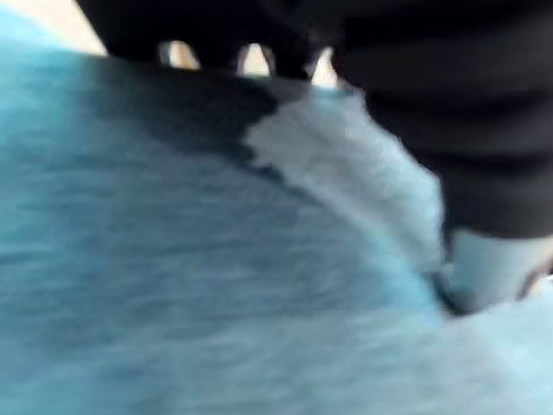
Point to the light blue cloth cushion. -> (192,321)
